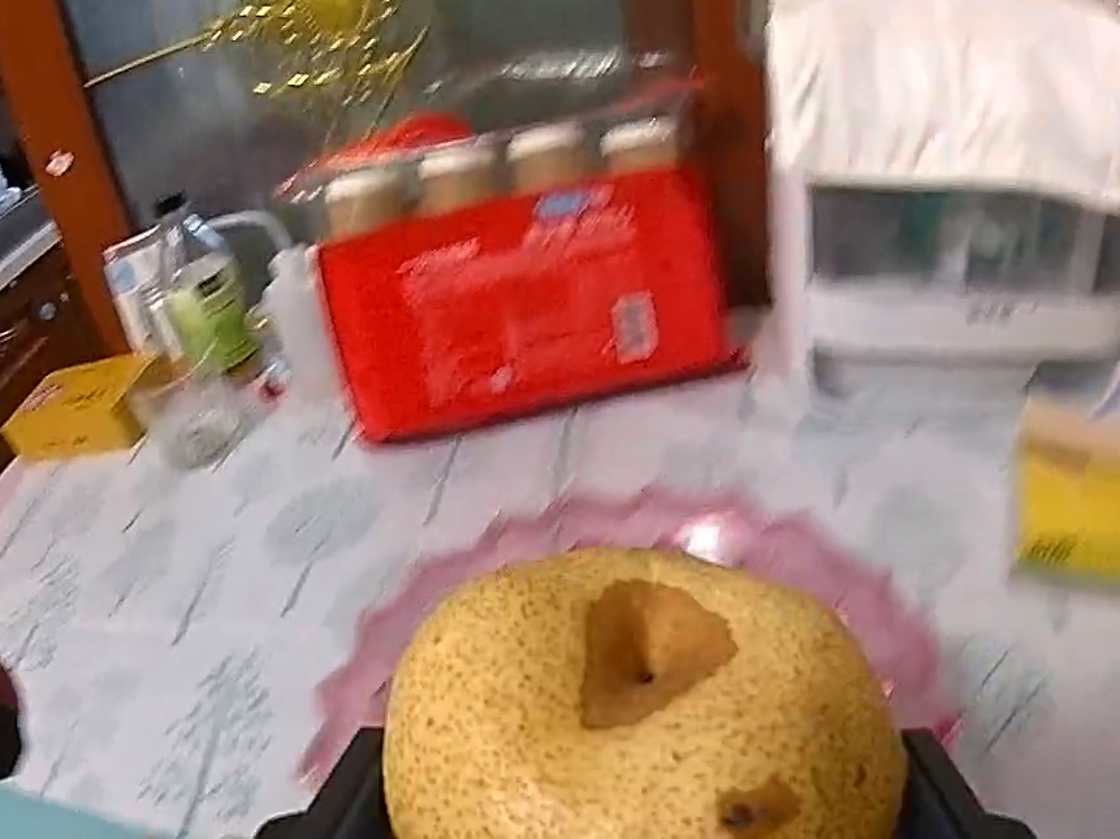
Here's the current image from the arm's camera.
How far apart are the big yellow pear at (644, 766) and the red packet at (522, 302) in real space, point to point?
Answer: about 48.7 cm
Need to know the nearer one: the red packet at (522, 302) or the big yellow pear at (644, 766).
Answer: the big yellow pear
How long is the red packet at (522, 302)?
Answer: about 27.8 cm
